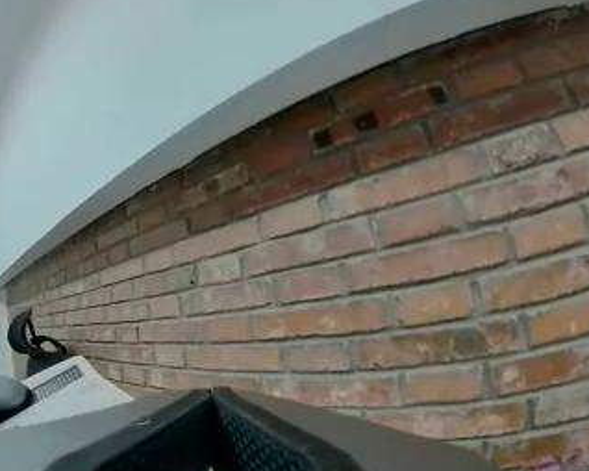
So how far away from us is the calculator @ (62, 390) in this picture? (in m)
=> 0.149
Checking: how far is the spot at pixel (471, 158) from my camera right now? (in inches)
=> 15.9
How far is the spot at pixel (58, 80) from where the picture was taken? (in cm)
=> 79.9
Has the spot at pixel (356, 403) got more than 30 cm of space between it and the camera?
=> yes
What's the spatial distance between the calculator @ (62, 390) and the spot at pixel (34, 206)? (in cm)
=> 105.6
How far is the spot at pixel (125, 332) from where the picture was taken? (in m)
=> 0.684
